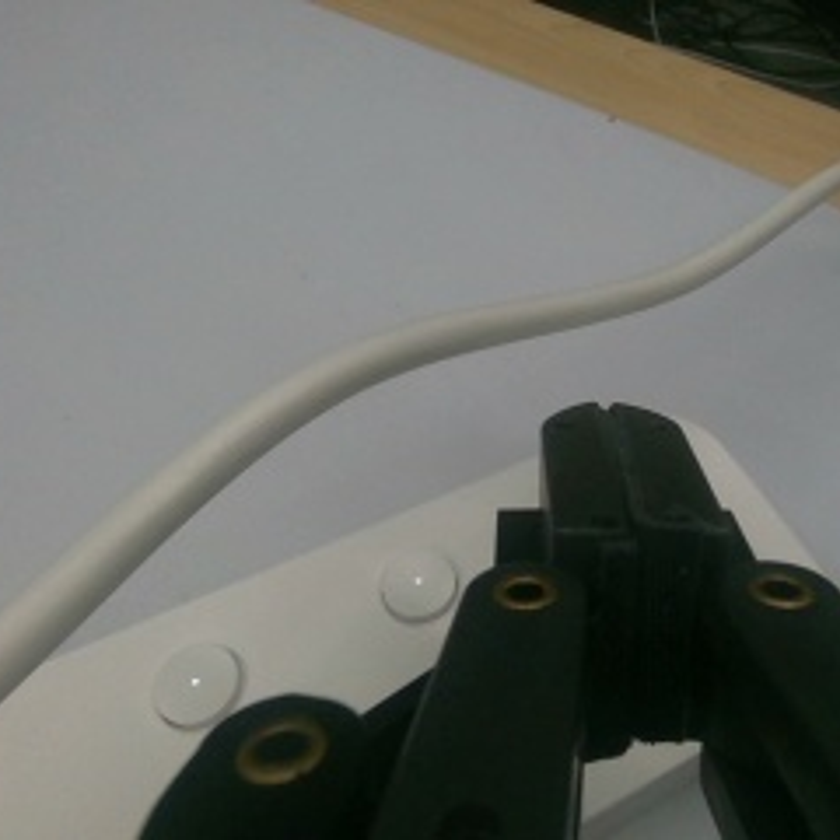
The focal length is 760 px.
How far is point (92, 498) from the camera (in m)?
0.19
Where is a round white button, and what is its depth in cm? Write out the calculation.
Pixel: (197, 680)
Edges: (155, 686), (239, 686)
Apparent size = 239 - 155 = 84 px
Actual size: about 1.5 cm
Depth = focal length * actual size / apparent size = 760 * 1.5 / 84 = 13.6 cm
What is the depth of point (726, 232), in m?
0.27
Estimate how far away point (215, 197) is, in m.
0.27
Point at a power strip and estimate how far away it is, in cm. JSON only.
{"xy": [327, 628], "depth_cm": 14.2}
